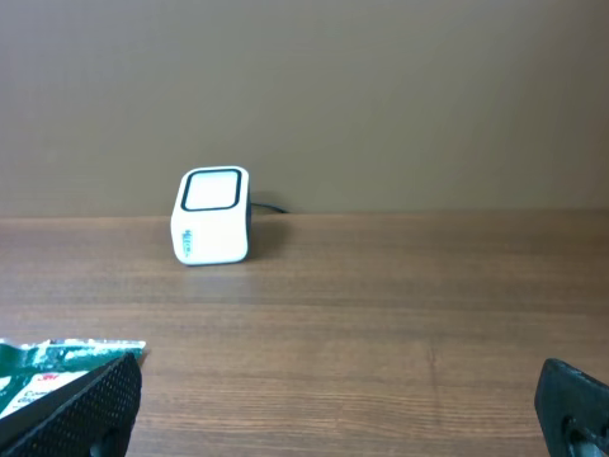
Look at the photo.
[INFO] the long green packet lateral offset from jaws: left 27.4cm
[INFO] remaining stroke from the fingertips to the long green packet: 19.2cm
